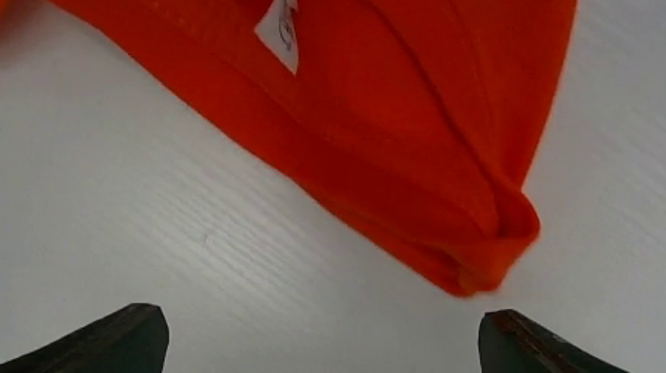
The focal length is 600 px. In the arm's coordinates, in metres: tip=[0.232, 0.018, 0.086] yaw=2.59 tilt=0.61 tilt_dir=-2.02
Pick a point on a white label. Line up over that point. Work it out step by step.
White label: pixel (275, 29)
Going straight down, the gripper lands at: (343, 241)
Error right in the image ≈ -0.016 m
Error up in the image ≈ 0.072 m
Image right, in the arm's axes = (cos(yaw), sin(yaw)) = (cos(2.59), sin(2.59)) = (-0.852, 0.524)
Image up, in the arm's axes = (-sin(yaw), cos(yaw)) = (-0.524, -0.852)
Move = error right × image right + error up × image up = -0.016 × (-0.852, 0.524) + 0.072 × (-0.524, -0.852) = (-0.024, -0.070) m
New position = tip + move = (0.232, 0.018) + (-0.024, -0.070) = (0.208, -0.052) m
Length of the move = √((-0.024)² + (-0.070)²) = 0.074 m
Lined up before moving (within 0.02 m)? 0.074 ≥ 0.02, so no
